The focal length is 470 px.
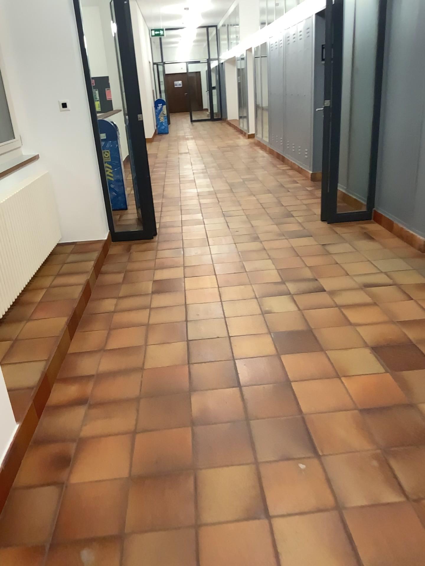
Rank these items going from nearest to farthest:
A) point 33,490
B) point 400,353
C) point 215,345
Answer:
point 33,490 → point 400,353 → point 215,345

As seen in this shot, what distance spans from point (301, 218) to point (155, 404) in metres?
3.14

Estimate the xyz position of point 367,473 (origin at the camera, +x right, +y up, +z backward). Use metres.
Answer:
(0.58, -0.73, -1.75)

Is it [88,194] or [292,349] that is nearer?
[292,349]

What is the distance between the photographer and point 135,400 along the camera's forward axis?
89.4 inches

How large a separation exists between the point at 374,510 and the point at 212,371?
1.05 meters

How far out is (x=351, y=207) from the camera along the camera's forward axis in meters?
4.99

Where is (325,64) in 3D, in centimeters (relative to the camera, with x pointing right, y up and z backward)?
(105, 196, -436)

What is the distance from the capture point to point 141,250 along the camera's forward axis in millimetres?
4340

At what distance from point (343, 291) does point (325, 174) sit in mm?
1871

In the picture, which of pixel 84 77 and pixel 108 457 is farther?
pixel 84 77

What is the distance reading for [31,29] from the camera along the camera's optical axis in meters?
3.72

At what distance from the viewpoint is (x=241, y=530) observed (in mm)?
1569

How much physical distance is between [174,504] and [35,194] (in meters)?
2.61

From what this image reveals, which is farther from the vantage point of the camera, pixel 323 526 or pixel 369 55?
pixel 369 55

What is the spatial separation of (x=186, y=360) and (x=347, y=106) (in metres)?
3.35

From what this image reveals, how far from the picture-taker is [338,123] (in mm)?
4539

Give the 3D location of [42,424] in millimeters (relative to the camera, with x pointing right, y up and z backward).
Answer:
(-766, -669, -2137)

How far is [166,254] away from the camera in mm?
4191

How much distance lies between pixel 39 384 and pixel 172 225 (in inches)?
116

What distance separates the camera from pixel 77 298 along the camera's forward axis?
10.6ft

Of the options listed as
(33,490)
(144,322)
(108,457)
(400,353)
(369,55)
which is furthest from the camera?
(369,55)

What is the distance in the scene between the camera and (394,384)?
2.22 meters
